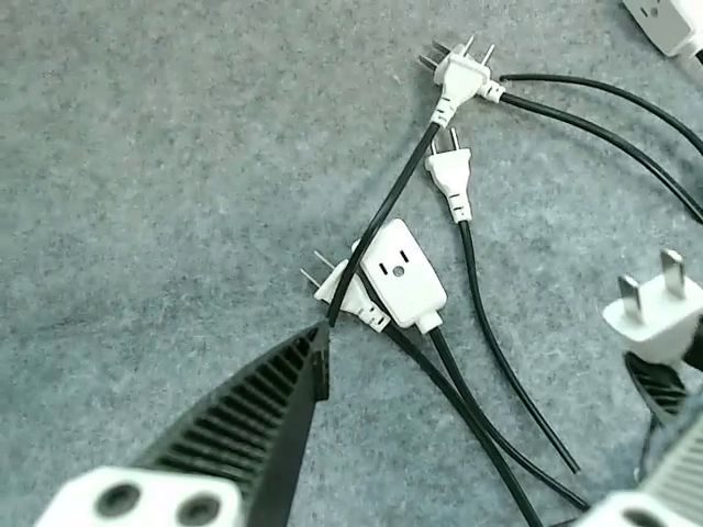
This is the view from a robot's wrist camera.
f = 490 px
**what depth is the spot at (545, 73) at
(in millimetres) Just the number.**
288

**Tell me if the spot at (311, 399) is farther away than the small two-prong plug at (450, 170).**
No

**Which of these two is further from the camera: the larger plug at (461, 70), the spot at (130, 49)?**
spot at (130, 49)

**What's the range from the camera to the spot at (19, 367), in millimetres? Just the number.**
262

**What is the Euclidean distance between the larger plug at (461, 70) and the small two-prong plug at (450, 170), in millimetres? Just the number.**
54

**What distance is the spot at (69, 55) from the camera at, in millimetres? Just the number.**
312

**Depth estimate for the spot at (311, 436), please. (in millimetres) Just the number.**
244

